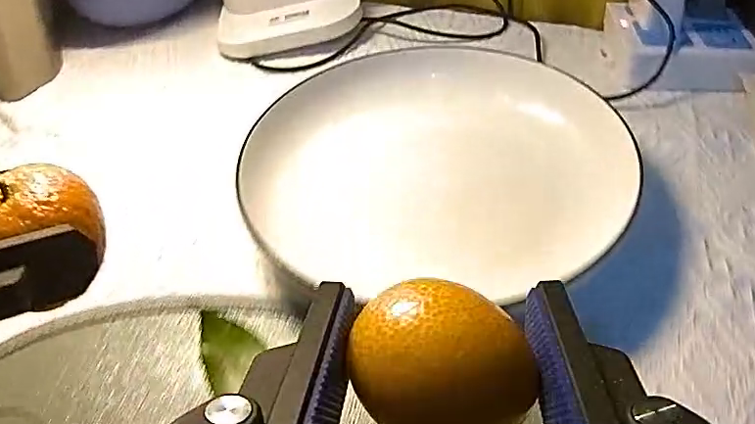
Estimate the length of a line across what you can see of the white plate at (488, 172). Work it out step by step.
True span ≈ 17.5 cm
Edges: (238, 167), (640, 181)
Span in pixels = √((640 - 238)² + (181 - 167)²) = 402 px
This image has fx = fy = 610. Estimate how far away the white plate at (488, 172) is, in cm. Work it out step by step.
Distance = focal length · true span / span in pixels = 610 · 17.5 / 402 = 26.6 cm
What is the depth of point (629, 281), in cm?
23.7
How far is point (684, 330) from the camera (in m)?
0.216
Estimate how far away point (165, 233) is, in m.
0.260
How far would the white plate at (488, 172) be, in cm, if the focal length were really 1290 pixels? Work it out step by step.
Distance = focal length · true span / span in pixels = 1290 · 17.5 / 402 = 56.2 cm
